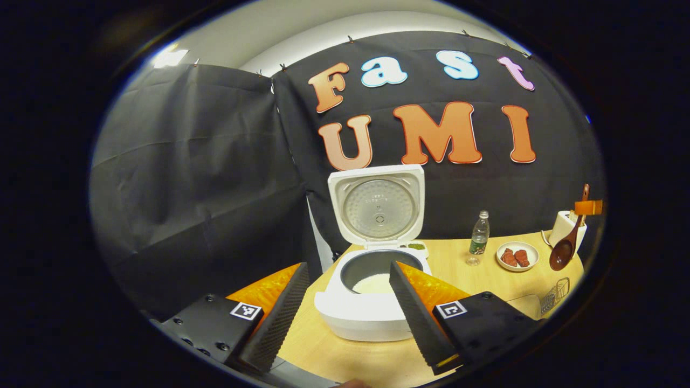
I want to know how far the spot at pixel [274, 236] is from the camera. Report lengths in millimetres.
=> 881 mm
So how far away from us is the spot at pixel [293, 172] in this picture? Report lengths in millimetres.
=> 1104 mm
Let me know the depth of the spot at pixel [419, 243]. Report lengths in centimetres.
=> 70.8 cm
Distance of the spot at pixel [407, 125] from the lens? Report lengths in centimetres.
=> 67.1 cm
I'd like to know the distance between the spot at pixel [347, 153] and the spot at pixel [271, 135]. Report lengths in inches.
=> 20.6 in
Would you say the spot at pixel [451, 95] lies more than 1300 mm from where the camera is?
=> no
